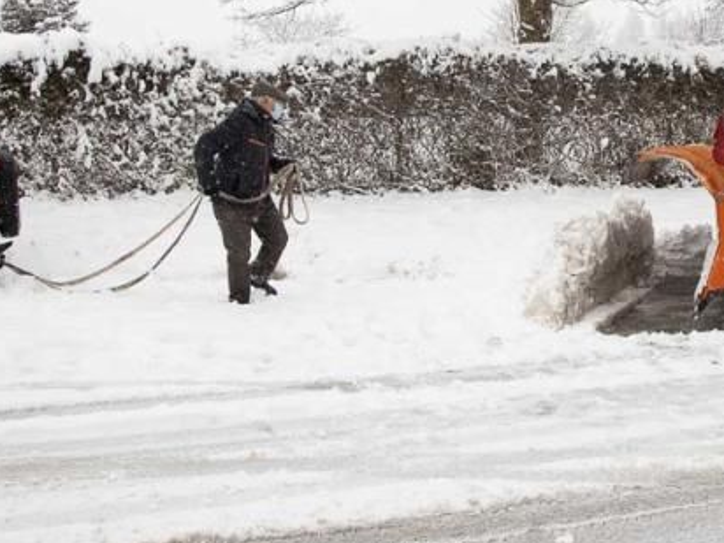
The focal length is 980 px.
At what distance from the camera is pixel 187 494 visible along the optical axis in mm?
4567

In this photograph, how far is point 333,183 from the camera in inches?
520

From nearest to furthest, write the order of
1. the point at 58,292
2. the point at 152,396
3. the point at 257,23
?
the point at 152,396, the point at 58,292, the point at 257,23

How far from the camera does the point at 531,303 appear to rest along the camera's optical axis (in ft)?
25.1

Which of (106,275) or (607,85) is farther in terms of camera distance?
(607,85)

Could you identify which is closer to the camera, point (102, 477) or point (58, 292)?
point (102, 477)

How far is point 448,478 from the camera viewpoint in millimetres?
4551

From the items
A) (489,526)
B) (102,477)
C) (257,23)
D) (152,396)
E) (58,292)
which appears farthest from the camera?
(257,23)

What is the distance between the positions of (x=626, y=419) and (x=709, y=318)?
2.85 m

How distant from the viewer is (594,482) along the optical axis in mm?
4415

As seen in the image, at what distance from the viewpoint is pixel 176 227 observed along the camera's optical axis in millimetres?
11677

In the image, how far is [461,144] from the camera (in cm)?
1323

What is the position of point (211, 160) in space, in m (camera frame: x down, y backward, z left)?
(-0.92, -8.26, 1.20)

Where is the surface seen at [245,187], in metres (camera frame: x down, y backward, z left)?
(-0.70, -8.14, 0.92)

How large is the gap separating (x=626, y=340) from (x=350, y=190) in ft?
22.3

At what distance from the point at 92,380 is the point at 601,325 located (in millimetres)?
3670

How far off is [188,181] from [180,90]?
117cm

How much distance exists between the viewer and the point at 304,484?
4.59m

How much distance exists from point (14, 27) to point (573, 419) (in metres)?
34.9

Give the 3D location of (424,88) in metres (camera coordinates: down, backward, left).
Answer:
(-2.47, -13.08, -0.84)

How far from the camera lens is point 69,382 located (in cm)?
645

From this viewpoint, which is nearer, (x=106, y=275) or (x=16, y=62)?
(x=106, y=275)

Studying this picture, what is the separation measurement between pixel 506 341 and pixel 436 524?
3.00m
